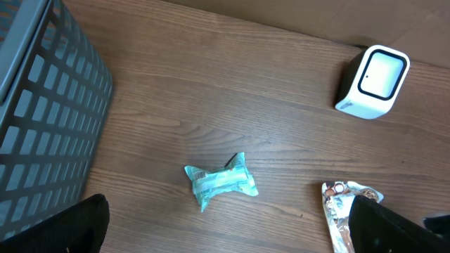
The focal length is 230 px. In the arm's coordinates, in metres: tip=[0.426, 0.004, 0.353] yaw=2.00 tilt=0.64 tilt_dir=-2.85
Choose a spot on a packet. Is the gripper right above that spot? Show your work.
Packet: pixel (230, 178)
Spot straight below the gripper: (206, 176)
Offset right in the picture ~ 0.042 m
Offset up in the picture ~ -0.003 m
Picture right, in the arm's axes = (cos(yaw), sin(yaw)) = (cos(2.00), sin(2.00)) = (-0.416, 0.909)
Picture up, in the arm's axes = (-sin(yaw), cos(yaw)) = (-0.909, -0.416)
Move = offset right * picture right + offset up * picture up = 0.042 * (-0.416, 0.909) + (-0.003) * (-0.909, -0.416) = (-0.015, 0.039) m
Goal = tip + move = (0.426, 0.004) + (-0.015, 0.039) = (0.411, 0.043) m
Length of the move = sqrt((-0.015)**2 + 0.039**2) = 0.042 m
Lined up (within 0.02 m)? 0.042 >= 0.02, so no
